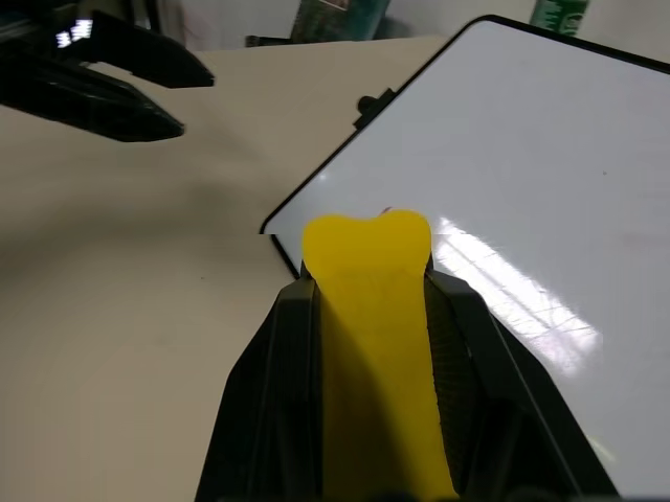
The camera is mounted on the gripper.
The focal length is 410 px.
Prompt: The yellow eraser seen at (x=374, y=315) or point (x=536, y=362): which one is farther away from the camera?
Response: The yellow eraser seen at (x=374, y=315) is the farther one.

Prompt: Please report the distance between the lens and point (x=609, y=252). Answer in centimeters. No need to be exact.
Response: About 16 cm from the camera.

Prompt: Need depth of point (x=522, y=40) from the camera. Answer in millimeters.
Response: Close to 231 mm.

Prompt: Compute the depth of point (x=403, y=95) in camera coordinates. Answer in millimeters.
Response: Looks like 260 mm.

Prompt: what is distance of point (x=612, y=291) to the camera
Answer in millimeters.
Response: Estimated at 156 mm.

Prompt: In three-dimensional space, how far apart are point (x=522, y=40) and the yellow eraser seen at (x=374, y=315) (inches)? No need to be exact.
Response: It comes to 9 in.

